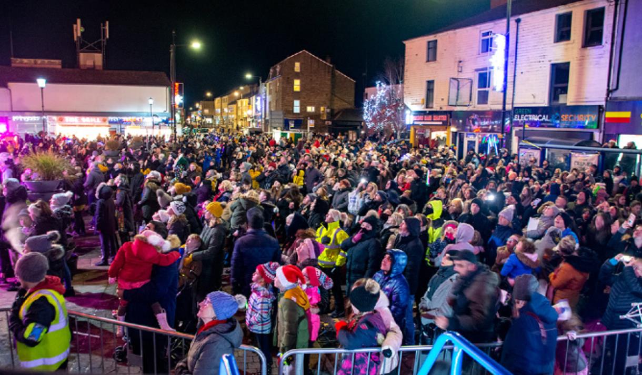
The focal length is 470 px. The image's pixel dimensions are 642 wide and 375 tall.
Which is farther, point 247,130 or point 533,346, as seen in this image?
point 247,130

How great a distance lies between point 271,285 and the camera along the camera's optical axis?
5289 millimetres

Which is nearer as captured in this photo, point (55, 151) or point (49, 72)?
point (55, 151)

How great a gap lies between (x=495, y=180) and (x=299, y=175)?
5809mm

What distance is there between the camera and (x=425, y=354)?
15.9ft

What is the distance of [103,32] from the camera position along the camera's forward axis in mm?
61719

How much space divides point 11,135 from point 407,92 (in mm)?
24555

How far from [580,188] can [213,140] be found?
3168 cm

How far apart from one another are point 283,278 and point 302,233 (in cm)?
212

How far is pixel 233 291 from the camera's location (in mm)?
6305

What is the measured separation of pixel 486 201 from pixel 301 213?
146 inches

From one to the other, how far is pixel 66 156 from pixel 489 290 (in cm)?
1671

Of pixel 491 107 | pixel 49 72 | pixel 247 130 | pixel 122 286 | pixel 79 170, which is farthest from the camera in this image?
pixel 247 130

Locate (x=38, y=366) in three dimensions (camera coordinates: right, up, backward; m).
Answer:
(-2.45, -1.55, -4.03)

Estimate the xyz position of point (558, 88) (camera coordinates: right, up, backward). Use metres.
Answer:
(11.79, 4.95, -23.14)

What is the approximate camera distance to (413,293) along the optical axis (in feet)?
21.1

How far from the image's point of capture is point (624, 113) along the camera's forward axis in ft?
62.6

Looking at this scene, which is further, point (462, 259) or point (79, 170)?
point (79, 170)

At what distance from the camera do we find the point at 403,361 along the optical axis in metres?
5.64

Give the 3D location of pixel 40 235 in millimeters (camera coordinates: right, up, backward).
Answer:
(-3845, -657, -6387)

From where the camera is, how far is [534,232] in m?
7.44

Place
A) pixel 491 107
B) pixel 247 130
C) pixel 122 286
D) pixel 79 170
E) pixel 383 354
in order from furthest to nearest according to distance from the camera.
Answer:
pixel 247 130 > pixel 491 107 > pixel 79 170 > pixel 122 286 > pixel 383 354

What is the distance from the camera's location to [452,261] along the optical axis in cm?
467
